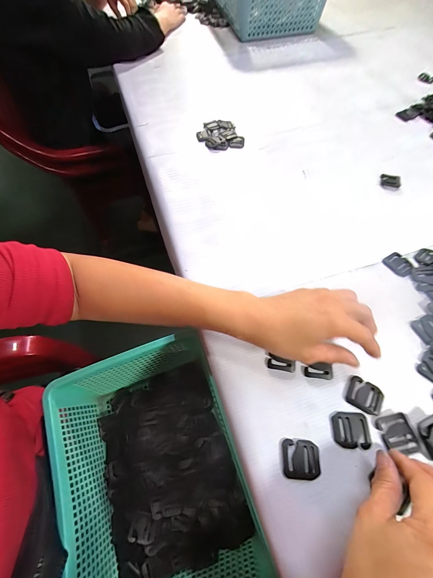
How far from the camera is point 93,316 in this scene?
0.283 metres

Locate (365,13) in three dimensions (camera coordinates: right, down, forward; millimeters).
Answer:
(544, -1008, 904)

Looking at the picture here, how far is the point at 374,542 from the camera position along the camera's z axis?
0.540 ft

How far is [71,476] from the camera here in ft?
1.031

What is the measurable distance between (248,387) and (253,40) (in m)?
1.007

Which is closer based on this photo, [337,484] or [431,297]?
[337,484]

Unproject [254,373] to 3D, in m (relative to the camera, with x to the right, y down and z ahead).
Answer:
(0.042, 0.094, 0.273)

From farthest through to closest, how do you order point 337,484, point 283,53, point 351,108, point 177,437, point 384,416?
point 283,53 > point 351,108 > point 177,437 > point 384,416 > point 337,484

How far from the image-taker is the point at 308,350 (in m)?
0.223

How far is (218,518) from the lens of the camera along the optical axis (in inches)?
13.09

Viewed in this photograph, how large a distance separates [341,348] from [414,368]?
4.27 inches

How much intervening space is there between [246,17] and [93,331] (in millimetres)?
950

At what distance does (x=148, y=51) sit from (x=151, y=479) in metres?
0.975

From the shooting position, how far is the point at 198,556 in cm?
32.9

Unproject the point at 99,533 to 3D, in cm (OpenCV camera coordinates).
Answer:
(-15.2, 31.6, 31.9)

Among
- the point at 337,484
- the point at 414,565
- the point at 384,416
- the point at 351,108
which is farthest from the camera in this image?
the point at 351,108

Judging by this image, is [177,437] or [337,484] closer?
[337,484]

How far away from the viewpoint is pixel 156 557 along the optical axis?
1.062 ft

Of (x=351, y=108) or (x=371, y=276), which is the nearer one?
(x=371, y=276)

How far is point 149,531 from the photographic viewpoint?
0.326m

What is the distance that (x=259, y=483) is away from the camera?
227 millimetres

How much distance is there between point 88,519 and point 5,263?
0.327 metres

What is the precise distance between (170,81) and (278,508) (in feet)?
2.612
